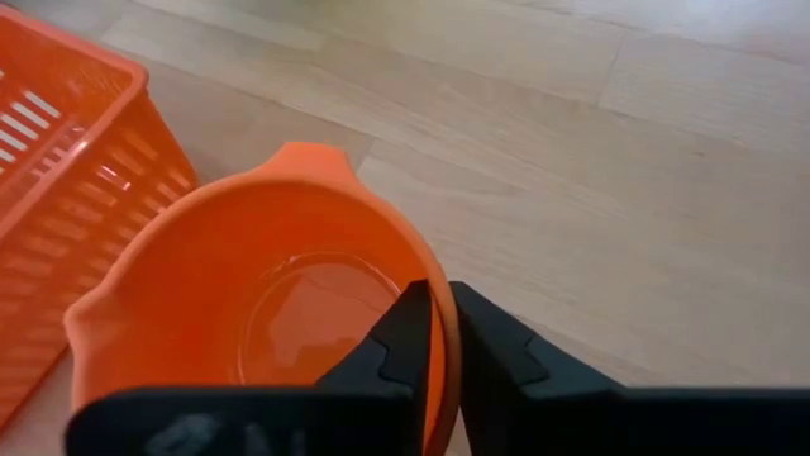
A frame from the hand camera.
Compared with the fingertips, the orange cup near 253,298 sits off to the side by 0.06 meters left.
